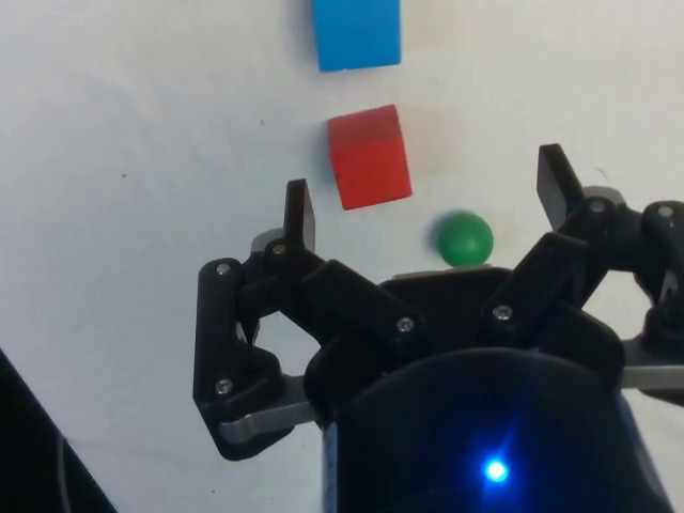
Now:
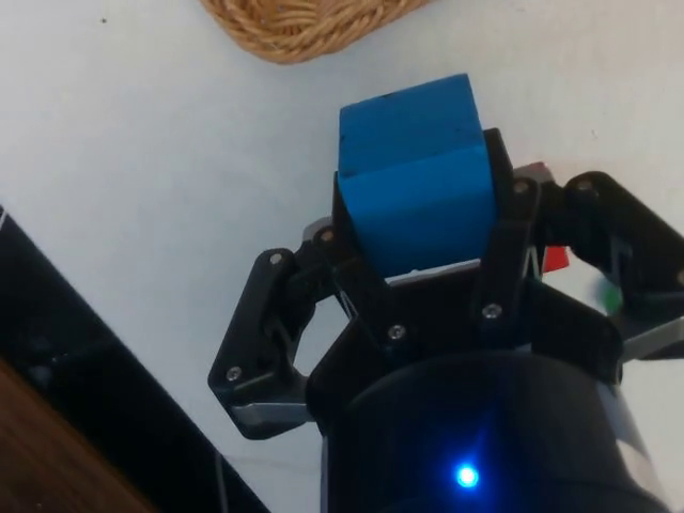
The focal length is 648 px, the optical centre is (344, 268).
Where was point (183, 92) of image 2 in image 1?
out of view
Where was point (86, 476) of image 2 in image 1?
out of view
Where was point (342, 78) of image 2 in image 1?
out of view
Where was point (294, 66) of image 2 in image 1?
out of view
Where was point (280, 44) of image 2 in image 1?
out of view
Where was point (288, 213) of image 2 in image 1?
[152, 135]
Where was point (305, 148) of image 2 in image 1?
[176, 66]
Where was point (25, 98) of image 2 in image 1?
out of view
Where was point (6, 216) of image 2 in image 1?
out of view
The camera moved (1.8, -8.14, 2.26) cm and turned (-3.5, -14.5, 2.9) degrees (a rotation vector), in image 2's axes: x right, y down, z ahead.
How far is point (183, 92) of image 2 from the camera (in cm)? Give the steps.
Match in image 1: out of view, so can't triangulate
Depth by eye ≈ 40.6 cm
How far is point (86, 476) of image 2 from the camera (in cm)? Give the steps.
Match in image 1: out of view, so can't triangulate
Depth by eye ≈ 83.2 cm
